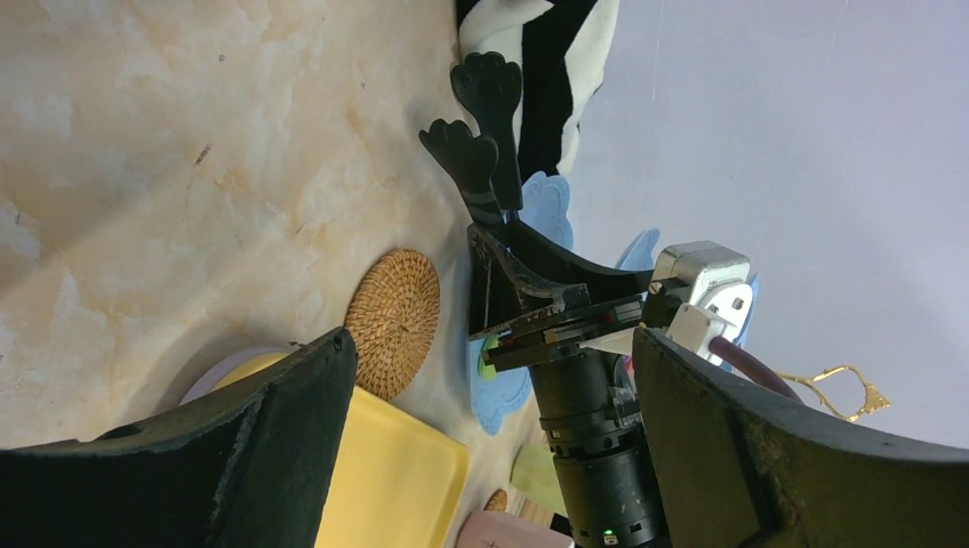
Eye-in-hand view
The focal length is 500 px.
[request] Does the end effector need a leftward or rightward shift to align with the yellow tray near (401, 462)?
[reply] left
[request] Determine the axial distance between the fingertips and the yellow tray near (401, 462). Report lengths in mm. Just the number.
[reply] 39
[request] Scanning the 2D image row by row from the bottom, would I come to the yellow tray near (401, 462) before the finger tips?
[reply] yes
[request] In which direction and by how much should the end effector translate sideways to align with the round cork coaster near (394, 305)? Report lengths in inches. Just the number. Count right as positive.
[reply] -2.3
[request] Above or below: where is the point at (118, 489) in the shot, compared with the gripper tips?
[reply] below
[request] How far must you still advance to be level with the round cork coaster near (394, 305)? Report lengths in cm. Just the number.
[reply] 9.7
